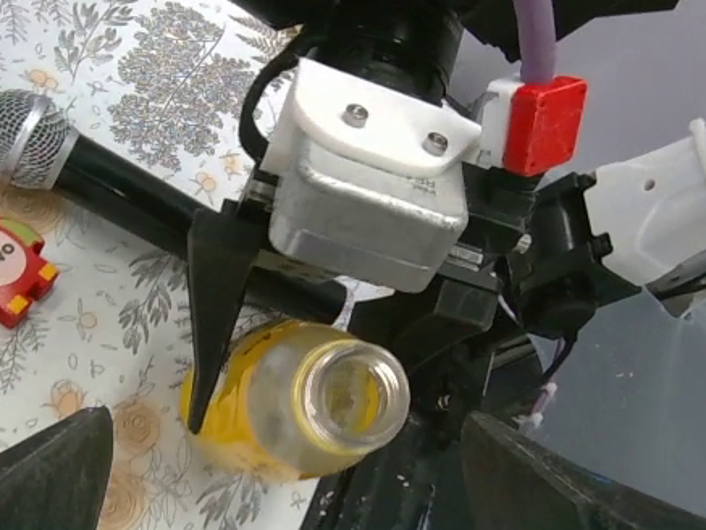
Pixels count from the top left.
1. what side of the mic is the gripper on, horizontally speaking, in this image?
right
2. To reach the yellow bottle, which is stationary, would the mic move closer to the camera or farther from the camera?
closer
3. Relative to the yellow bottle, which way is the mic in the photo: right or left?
left
